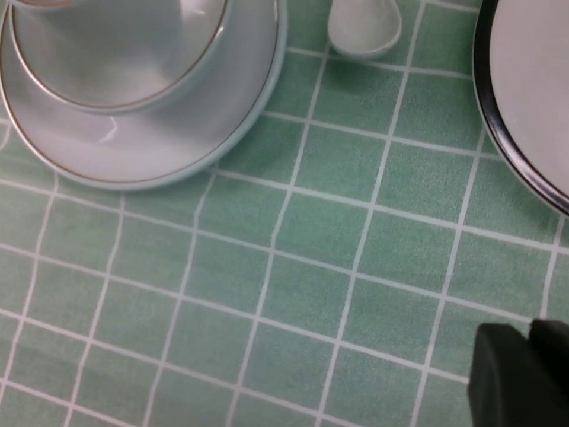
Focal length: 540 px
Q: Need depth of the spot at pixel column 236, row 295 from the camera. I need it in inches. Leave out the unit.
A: 12.0
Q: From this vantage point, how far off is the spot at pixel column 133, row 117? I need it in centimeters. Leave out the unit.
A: 32.9
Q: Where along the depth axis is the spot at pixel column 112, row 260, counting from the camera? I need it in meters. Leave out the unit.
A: 0.328
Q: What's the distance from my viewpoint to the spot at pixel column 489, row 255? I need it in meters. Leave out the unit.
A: 0.274
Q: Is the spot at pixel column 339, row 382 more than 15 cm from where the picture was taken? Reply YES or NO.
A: YES.
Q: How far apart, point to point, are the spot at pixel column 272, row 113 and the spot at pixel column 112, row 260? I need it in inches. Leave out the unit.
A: 5.1
